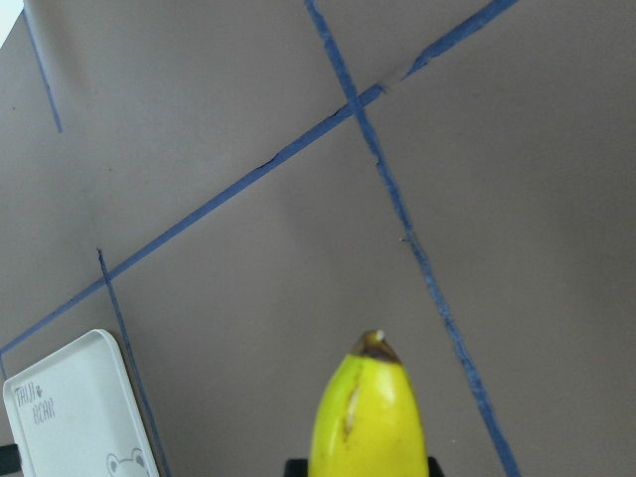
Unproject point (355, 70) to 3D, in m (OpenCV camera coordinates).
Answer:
(0.027, -0.127, 0.349)

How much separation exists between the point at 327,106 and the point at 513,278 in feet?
0.622

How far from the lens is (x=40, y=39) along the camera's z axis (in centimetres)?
61.6

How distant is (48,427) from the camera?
710 mm

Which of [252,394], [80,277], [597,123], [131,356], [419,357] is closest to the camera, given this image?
[597,123]

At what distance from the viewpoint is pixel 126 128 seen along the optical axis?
0.523m

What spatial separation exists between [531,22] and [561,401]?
23.5 centimetres

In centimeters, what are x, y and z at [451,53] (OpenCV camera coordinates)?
(8.8, -12.3, 30.7)

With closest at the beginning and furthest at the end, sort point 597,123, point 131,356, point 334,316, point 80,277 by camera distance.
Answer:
point 597,123 → point 334,316 → point 131,356 → point 80,277

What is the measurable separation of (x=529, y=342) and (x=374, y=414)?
209mm

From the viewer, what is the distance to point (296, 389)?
41.2 cm

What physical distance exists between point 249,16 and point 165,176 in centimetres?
18.7

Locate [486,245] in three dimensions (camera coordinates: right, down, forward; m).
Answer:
(0.111, 0.006, 0.305)

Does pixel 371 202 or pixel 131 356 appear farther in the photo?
pixel 131 356

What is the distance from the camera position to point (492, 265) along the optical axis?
0.304 m

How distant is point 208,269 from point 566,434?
33.5cm

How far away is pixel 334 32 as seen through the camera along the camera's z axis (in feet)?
1.169

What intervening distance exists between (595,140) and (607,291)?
0.088 metres

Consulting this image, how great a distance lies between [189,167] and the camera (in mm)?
467

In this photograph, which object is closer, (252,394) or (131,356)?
(252,394)

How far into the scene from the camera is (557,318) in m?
0.285

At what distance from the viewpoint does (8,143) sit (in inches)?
27.70

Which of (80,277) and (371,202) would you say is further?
(80,277)
